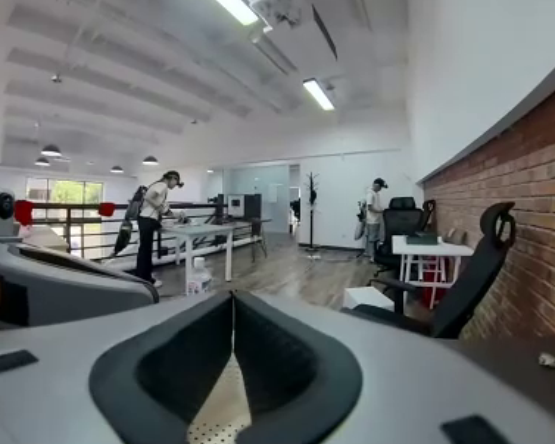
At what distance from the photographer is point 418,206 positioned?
13.887 feet

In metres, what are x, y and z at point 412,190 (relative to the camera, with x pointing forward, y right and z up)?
(4.251, 2.745, 0.550)

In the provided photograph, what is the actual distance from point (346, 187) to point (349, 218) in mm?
678

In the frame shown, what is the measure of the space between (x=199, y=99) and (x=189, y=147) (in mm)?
2087

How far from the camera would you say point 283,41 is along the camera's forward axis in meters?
1.906

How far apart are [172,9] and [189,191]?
4119 mm

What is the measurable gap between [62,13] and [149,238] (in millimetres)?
3435

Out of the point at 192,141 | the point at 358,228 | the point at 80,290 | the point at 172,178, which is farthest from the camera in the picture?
the point at 192,141

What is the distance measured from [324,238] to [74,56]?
20.665 ft

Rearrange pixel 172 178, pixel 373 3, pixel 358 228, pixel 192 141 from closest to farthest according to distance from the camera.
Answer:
pixel 373 3 < pixel 172 178 < pixel 358 228 < pixel 192 141

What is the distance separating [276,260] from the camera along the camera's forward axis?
4235 millimetres

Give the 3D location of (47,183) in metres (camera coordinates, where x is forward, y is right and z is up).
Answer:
(3.642, -5.608, 0.726)

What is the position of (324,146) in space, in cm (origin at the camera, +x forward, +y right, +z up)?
(497.6, 113.3, 172.3)

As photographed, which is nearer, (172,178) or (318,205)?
(172,178)

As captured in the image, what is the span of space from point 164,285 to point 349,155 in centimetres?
440.2

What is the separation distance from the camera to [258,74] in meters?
3.629

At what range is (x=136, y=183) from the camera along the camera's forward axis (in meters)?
4.817

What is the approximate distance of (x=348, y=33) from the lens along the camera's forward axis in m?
2.214

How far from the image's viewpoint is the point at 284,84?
404.8 centimetres

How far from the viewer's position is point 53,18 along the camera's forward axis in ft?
4.025

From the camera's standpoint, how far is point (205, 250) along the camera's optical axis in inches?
175.43

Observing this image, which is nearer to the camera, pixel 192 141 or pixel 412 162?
pixel 412 162

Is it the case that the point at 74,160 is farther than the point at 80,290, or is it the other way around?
the point at 74,160
